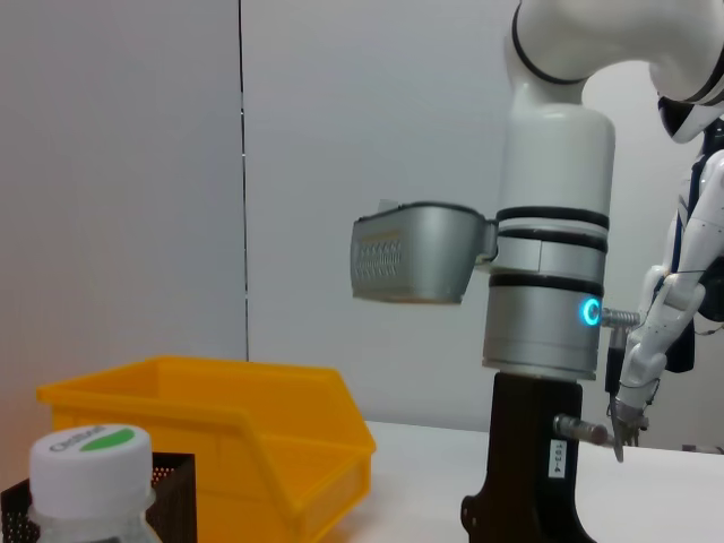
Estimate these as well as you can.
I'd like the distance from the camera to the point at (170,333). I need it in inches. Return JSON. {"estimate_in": 30.0}
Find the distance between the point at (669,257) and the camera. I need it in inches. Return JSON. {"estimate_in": 80.4}
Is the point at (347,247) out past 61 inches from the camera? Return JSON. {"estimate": false}
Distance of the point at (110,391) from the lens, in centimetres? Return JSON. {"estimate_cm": 56.6}
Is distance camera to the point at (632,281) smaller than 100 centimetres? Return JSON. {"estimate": false}
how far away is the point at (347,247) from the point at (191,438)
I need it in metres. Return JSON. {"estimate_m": 0.449}
